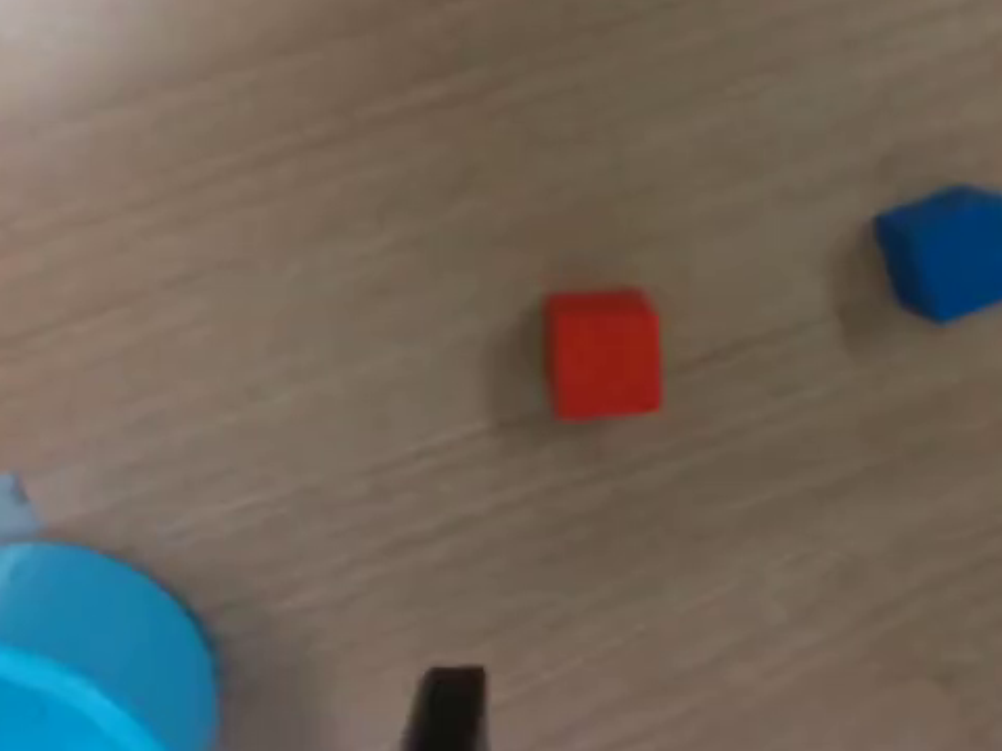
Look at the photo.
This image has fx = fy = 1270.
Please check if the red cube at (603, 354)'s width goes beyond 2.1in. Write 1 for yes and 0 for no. 0
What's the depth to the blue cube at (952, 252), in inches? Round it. 12
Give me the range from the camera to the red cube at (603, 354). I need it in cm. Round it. 30
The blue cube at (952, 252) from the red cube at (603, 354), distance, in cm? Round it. 9
